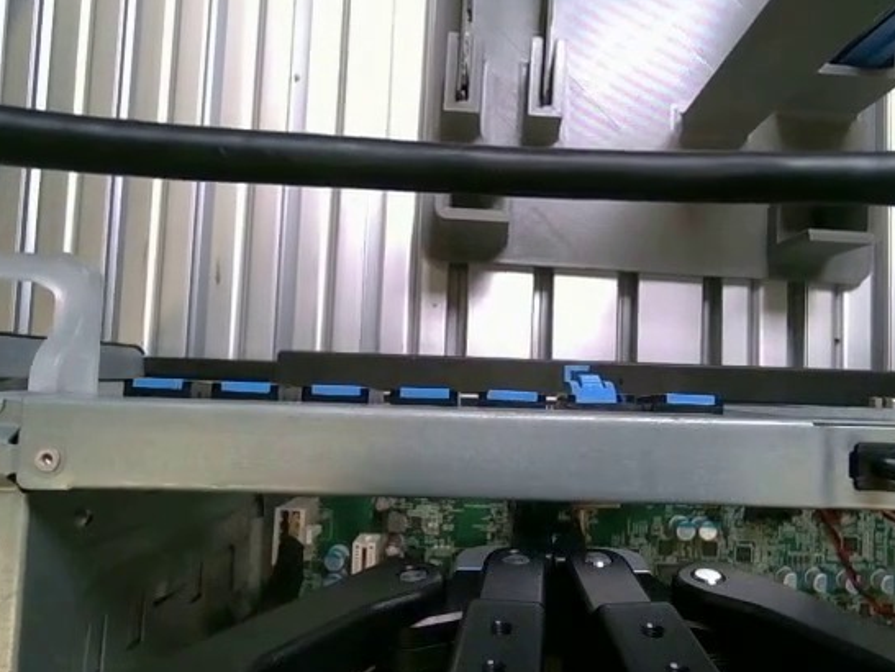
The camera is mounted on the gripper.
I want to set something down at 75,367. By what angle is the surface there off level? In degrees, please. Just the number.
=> 76
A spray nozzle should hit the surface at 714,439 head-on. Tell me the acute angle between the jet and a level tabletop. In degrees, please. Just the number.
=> 89
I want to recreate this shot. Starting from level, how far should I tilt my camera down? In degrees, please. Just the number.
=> 84
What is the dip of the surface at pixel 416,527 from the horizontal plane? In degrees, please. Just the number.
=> 2
